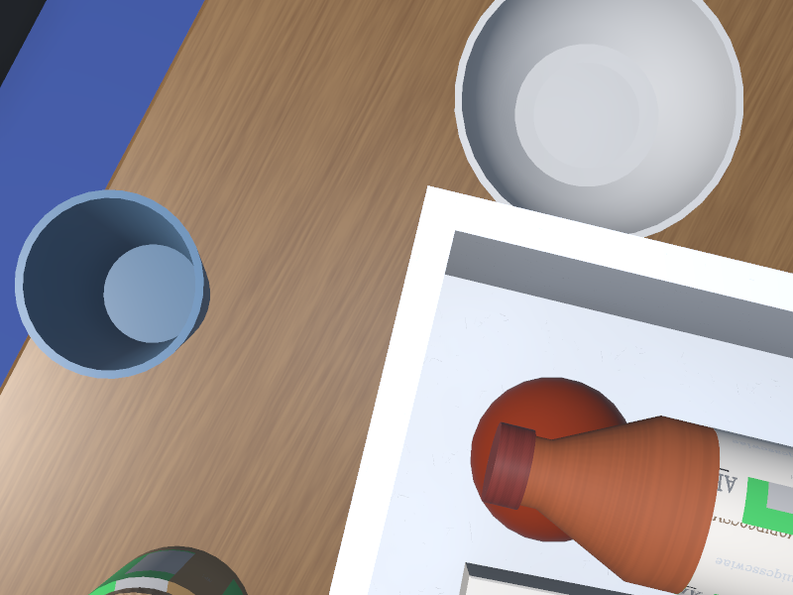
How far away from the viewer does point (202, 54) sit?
0.614 meters

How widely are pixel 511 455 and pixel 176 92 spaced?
0.228 metres

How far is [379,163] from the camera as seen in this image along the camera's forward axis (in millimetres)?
612

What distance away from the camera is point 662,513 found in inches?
19.16

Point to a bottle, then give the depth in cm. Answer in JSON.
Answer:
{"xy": [659, 502], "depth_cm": 48.7}

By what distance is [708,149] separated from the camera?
0.585m

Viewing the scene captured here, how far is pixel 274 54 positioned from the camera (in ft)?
2.015

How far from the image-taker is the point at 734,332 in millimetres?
533

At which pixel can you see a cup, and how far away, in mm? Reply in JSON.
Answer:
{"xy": [110, 285], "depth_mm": 607}

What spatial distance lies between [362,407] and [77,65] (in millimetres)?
997

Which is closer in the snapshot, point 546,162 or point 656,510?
point 656,510

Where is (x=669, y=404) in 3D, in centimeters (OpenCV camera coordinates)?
(11.8, 4.6, 60.6)

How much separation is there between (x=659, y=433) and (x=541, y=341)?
0.113 m

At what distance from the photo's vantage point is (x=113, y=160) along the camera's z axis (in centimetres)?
150.0

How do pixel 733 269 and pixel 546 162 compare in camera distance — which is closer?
pixel 733 269

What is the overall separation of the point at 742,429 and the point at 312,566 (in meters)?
0.194

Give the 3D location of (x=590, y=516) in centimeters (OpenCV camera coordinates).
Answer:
(6.9, 7.7, 49.8)

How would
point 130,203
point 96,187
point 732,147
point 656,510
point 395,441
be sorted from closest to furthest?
point 395,441 → point 656,510 → point 130,203 → point 732,147 → point 96,187

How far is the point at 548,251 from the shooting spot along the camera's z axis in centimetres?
39.1
